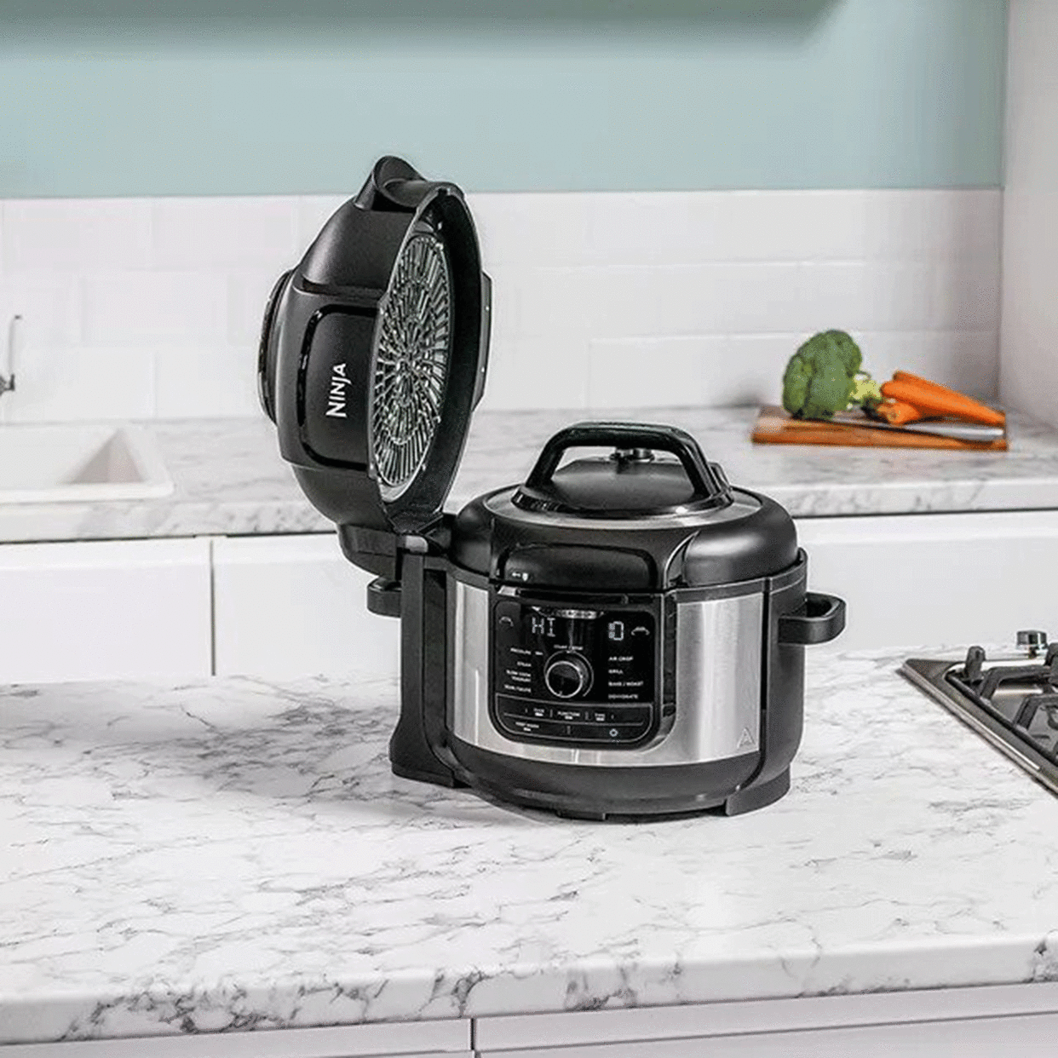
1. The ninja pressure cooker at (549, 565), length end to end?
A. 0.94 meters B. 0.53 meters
B. 0.53 meters
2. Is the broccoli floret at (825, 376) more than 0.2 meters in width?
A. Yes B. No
B. No
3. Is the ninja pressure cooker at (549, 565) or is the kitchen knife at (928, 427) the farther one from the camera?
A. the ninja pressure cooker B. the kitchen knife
B. the kitchen knife
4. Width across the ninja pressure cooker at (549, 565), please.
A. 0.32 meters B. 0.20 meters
A. 0.32 meters
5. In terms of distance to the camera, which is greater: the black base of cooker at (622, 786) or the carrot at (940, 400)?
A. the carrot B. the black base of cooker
A. the carrot
